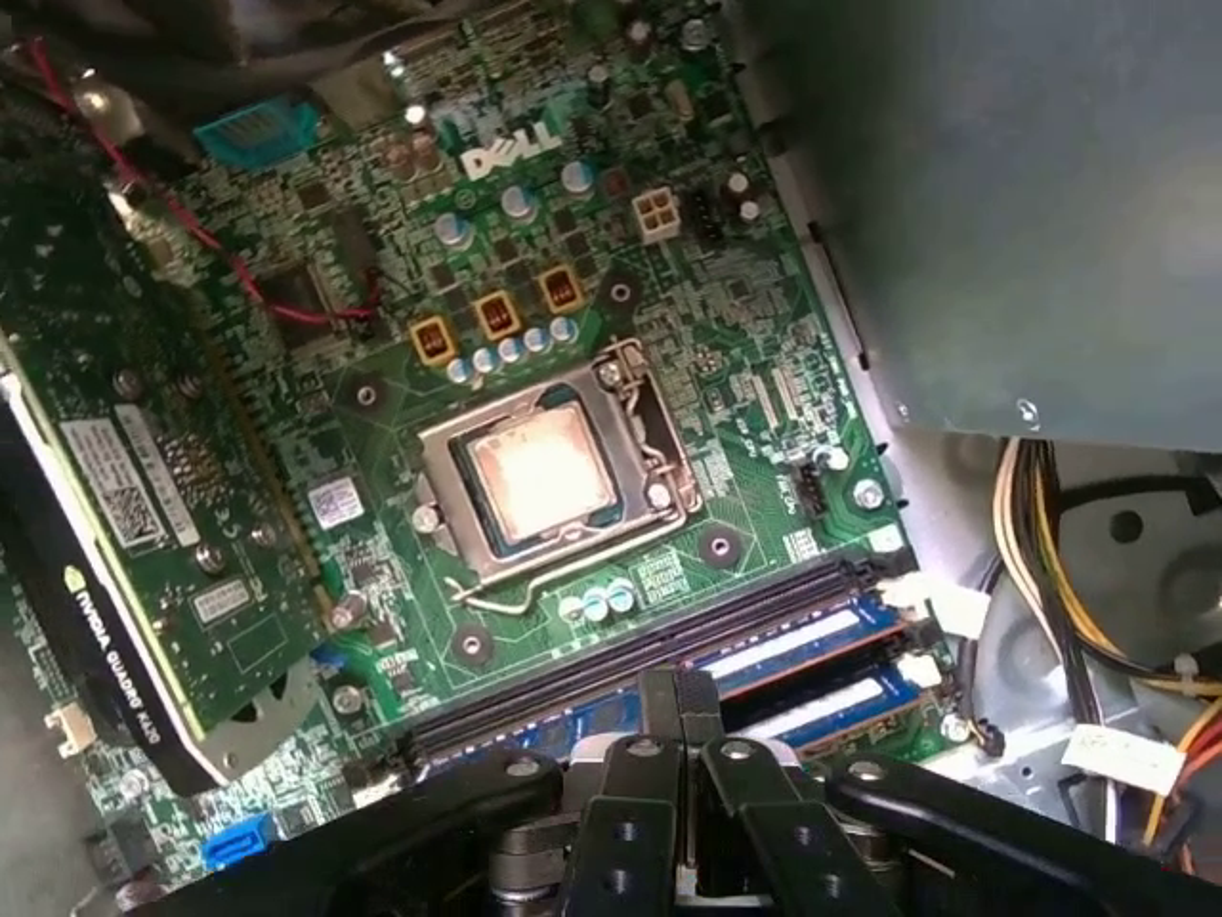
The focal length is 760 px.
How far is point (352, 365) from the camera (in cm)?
20.7
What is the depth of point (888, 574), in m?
0.19
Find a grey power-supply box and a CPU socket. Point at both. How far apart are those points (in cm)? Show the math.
Grey power-supply box: at (993, 190), depth ≈ 12.6 cm
CPU socket: at (543, 467), depth ≈ 20.4 cm
Difference in the image plane ≈ 9.5 cm
Depth difference = 20.4 - 12.6 = 7.8 cm
Total distance = √(difference in the image plane² + depth difference²) = √(9.5² + 7.8²) = 12.3 cm
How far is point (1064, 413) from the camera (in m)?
0.13
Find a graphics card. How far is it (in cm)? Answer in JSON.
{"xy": [136, 518], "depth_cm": 14.7}
